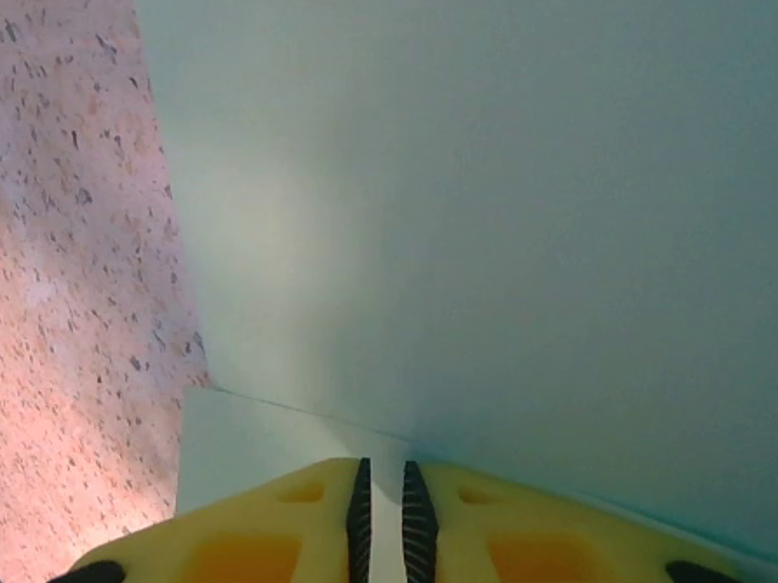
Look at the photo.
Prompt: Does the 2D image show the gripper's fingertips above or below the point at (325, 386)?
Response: The gripper's fingertips appear below the point at (325, 386) in the 2D image.

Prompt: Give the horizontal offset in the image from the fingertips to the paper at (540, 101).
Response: It comes to 14 mm right.

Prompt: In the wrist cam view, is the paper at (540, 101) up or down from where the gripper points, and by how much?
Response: Roughly 55 mm up.

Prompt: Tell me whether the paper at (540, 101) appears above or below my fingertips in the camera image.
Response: The paper at (540, 101) appears above the fingertips in the camera image.

